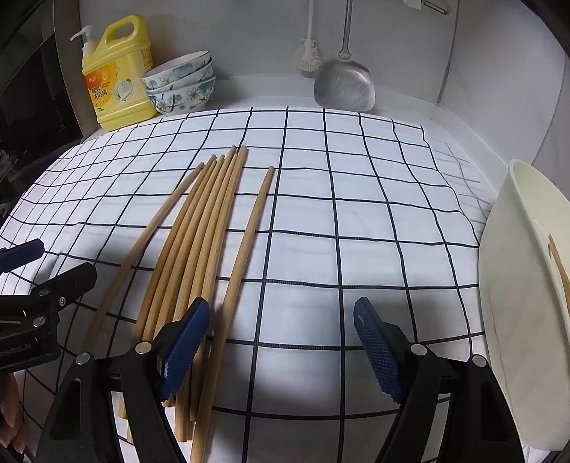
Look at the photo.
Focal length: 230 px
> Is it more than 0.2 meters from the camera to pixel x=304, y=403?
No
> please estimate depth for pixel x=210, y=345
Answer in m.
I'd say 0.107 meters.
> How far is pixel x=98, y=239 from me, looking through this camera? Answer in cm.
Somewhere near 15.3 centimeters.
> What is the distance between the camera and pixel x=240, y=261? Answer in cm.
Approximately 14.1 centimeters.
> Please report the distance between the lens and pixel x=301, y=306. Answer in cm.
Its depth is about 12.5 centimeters.
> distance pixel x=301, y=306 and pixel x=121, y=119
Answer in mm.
Best guess: 434 millimeters.
